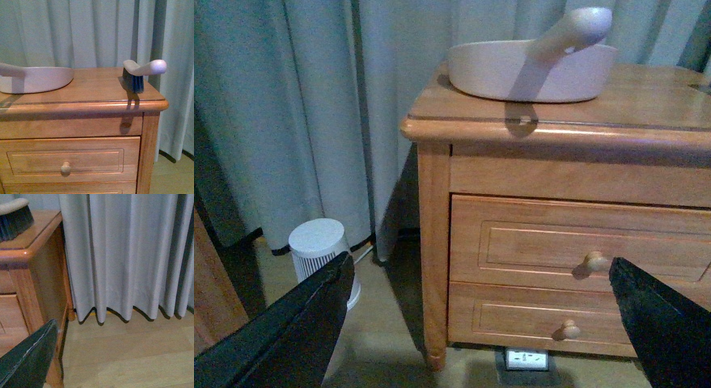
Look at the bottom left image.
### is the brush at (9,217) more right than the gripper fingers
No.

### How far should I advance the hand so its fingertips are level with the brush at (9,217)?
358 mm ahead.

